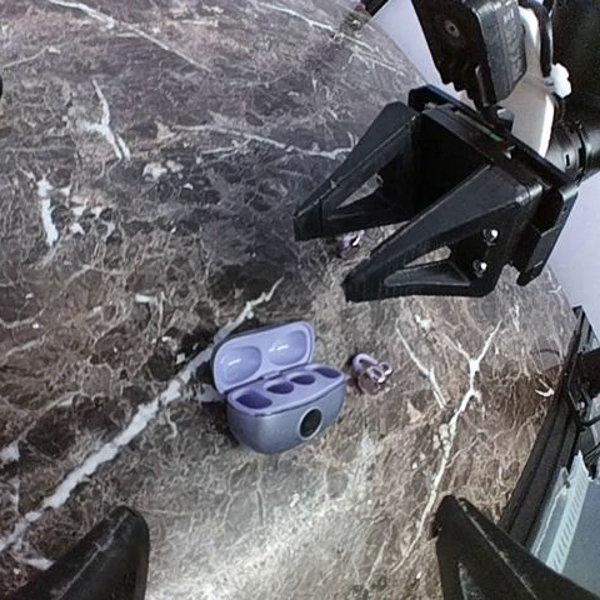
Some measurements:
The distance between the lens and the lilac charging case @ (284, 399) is 18.0 cm.
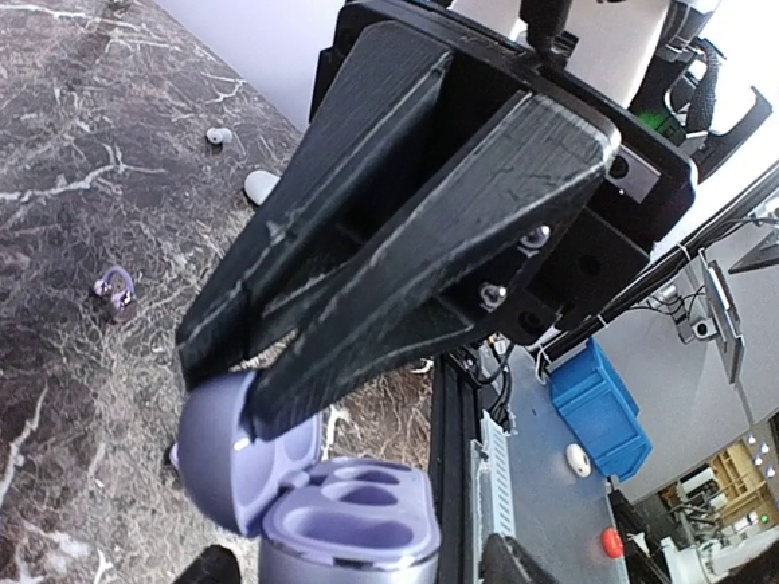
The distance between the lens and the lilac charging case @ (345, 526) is 6.6 cm.
